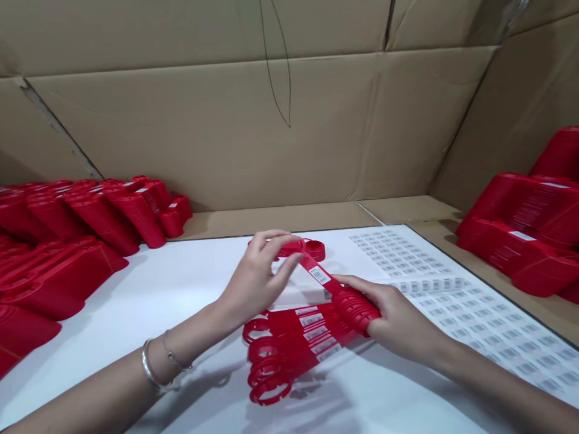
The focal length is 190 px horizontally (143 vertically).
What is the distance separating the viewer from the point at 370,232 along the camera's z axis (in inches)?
18.18

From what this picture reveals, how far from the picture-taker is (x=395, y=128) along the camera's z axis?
49.7 cm

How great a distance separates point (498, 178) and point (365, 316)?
0.40 meters

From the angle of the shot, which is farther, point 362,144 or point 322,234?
point 362,144

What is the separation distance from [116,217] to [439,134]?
82.1 cm

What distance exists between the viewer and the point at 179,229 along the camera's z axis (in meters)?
0.49

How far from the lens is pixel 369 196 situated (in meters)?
0.65

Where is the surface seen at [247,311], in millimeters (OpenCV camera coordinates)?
(-42, 126, 195)

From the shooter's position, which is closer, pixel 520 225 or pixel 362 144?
pixel 520 225

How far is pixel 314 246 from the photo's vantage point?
0.37 meters

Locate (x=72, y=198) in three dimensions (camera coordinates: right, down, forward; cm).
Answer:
(-41.5, -4.7, 35.7)

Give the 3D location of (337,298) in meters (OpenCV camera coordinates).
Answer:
(0.055, 0.125, 0.227)

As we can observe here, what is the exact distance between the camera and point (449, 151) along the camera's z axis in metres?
0.55

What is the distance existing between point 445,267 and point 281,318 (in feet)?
1.02

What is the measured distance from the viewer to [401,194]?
64.6 cm

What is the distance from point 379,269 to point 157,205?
52.0 cm

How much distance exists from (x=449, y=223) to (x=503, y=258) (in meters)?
0.17

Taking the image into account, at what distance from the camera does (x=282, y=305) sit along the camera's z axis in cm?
29.4

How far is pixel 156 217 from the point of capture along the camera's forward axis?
1.434 ft

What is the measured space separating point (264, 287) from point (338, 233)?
0.30 m
